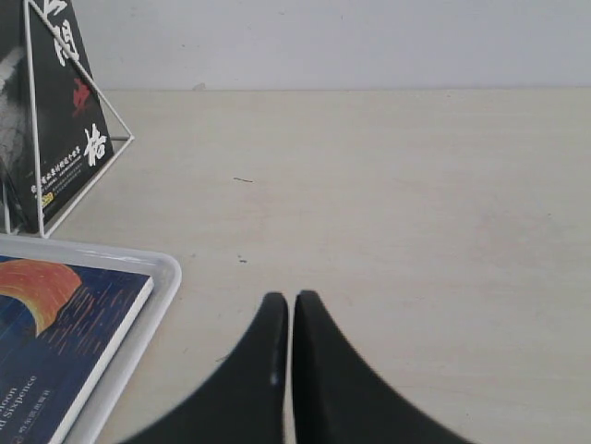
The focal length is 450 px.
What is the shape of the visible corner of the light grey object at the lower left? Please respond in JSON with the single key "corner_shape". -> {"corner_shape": "rounded"}
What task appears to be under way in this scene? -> Sorting or moving books
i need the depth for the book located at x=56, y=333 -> 29.1 centimetres
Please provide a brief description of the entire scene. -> A pale tabletop fills most of the view, with a plain light wall behind it and the two dark fingers of a gripper at the bottom. On the left, a dark book with white Chinese characters stands in a white wire frame. In front of it, a dark blue book with an orange design on its cover lies in a light grey tray.
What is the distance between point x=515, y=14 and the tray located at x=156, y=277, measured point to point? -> 50.9 centimetres
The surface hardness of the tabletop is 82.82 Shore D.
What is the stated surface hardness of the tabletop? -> 82.82 Shore D
